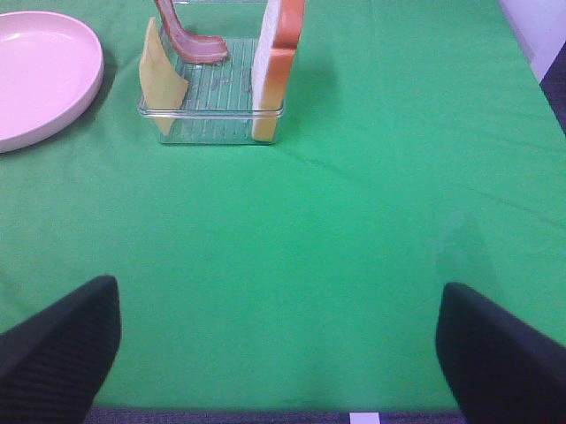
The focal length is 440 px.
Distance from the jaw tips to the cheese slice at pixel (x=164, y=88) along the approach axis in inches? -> About 13.5 inches.
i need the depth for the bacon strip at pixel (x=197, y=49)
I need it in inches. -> About 19.9 inches.
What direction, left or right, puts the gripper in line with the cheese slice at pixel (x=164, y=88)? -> Left.
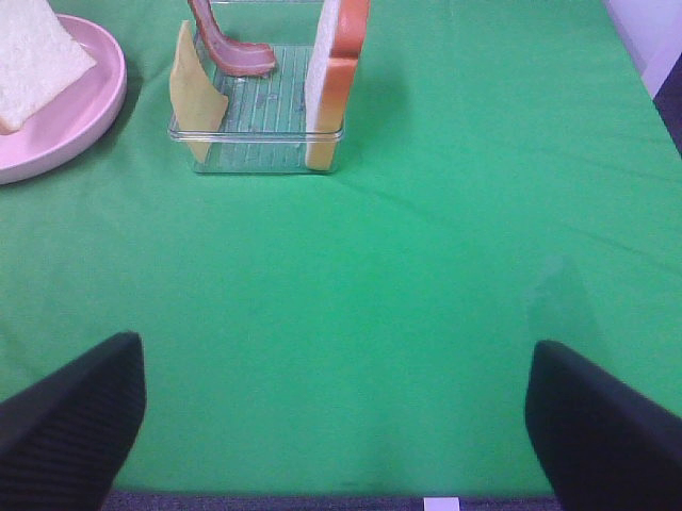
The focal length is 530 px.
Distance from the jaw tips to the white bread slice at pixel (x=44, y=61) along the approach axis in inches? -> About 14.3 inches.
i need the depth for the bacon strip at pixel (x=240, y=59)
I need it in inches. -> About 19.9 inches.
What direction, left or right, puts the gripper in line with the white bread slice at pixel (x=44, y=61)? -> Left.
